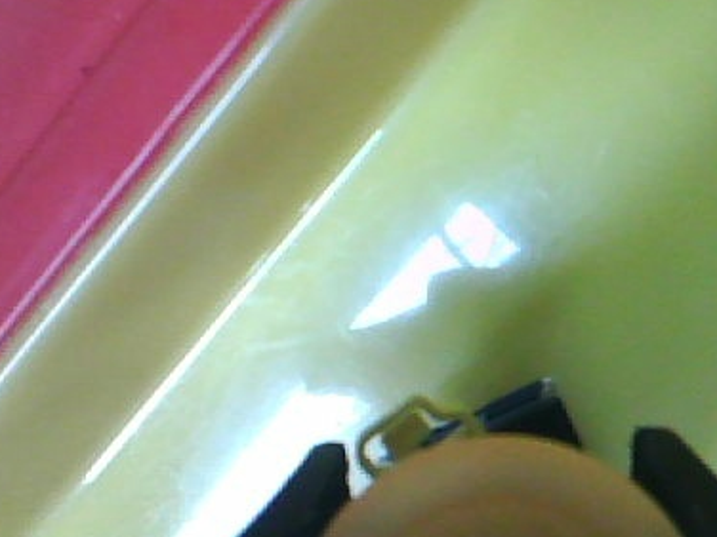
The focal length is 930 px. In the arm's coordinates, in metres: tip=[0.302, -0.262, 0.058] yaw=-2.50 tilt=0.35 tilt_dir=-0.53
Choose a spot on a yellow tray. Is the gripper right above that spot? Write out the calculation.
Yellow tray: pixel (695, 122)
Spot straight below the gripper: (503, 509)
Offset right in the picture: about 0.028 m
Offset up in the picture: about 0.050 m
Picture right, in the arm's axes = (cos(yaw), sin(yaw)) = (cos(-2.50), sin(-2.50)) = (-0.801, -0.598)
Picture up, in the arm's axes = (-sin(yaw), cos(yaw)) = (0.598, -0.801)
Move = offset right * picture right + offset up * picture up = 0.028 * (-0.801, -0.598) + 0.050 * (0.598, -0.801) = (0.007, -0.057) m
New position = tip + move = (0.302, -0.262) + (0.007, -0.057) = (0.309, -0.319) m
Length of the move = sqrt(0.007^2 + (-0.057)^2) = 0.057 m
Lined up (within 0.02 m)? 0.057 >= 0.02, so no
